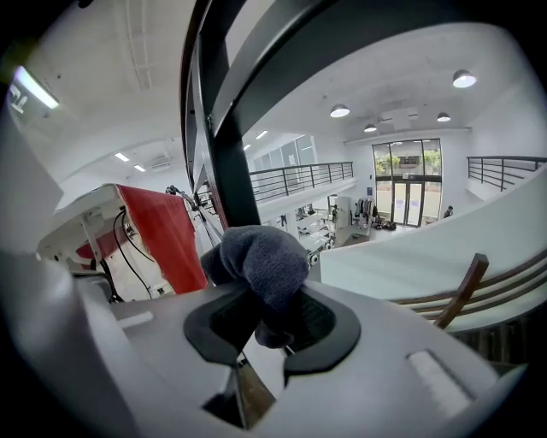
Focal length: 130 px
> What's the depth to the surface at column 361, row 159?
619 cm.
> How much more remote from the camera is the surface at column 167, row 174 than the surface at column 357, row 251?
411 cm.
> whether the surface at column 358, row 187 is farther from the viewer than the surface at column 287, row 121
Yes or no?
Yes.
